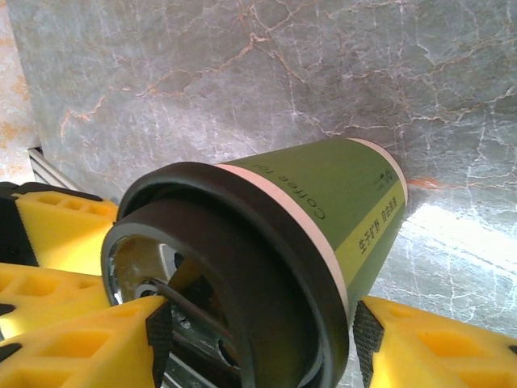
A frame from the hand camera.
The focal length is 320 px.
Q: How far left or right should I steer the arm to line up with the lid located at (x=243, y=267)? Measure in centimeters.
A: 0.5 centimetres to the left.
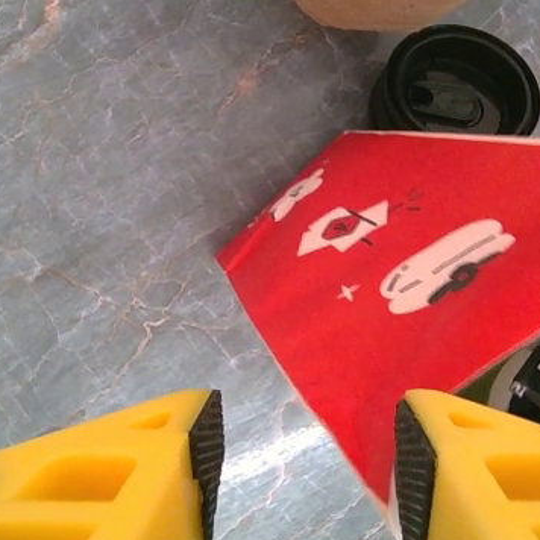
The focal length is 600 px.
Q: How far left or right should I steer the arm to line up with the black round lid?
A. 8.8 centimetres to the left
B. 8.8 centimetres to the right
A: B
